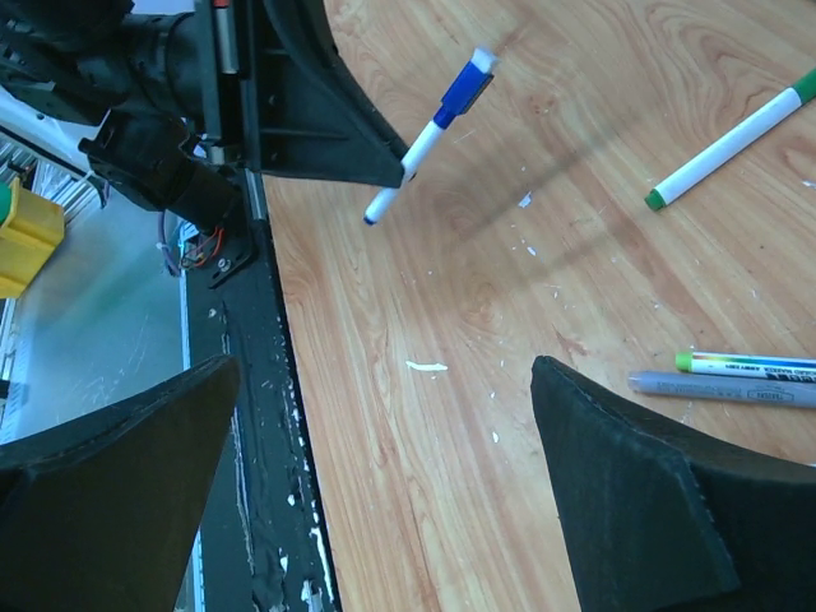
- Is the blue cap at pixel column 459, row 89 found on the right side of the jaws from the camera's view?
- Yes.
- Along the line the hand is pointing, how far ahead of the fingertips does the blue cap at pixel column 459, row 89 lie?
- 5.7 in.
